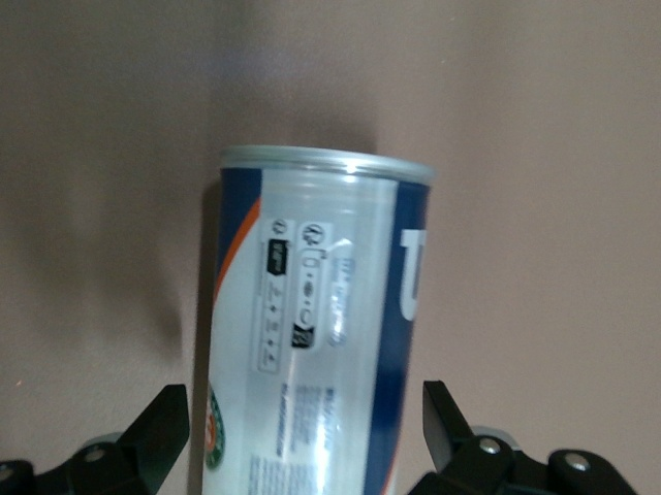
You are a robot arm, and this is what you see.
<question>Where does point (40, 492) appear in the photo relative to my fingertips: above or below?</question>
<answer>below</answer>
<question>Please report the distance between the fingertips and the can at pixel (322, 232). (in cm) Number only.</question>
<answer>7.8</answer>
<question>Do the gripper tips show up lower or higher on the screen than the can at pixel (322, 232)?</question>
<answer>lower</answer>
